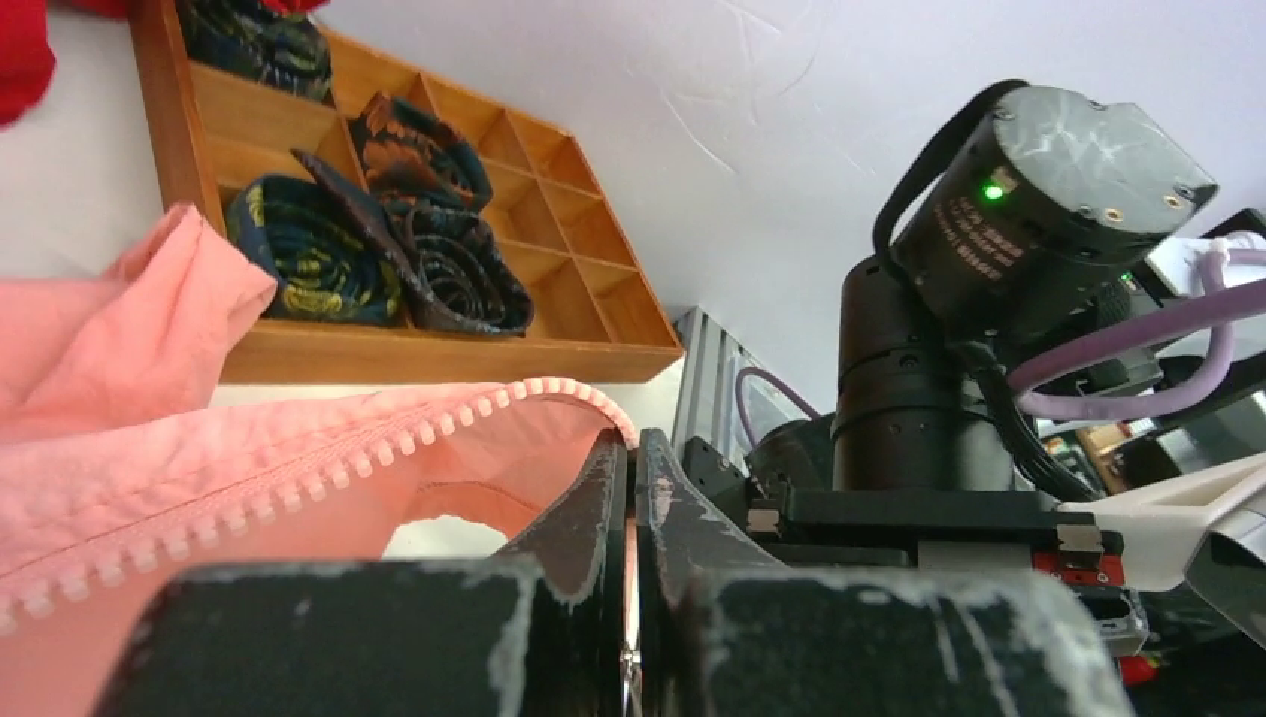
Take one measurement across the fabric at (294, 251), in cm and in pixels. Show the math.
Actual size ≈ 8.1 cm
Edge pixels: (242, 191), (355, 322)
Apparent size = sqrt((355 - 242)^2 + (322 - 191)^2) = 173 px
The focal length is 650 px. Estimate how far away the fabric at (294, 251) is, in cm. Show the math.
Distance from the camera = focal length * actual size / apparent size = 650 * 8.1 / 173 = 30.4 cm
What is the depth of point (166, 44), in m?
0.344
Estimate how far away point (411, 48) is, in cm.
61.0
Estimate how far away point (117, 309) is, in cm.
22.4
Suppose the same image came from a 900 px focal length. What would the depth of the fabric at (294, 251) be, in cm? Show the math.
Distance from the camera = focal length * actual size / apparent size = 900 * 8.1 / 173 = 42.1 cm
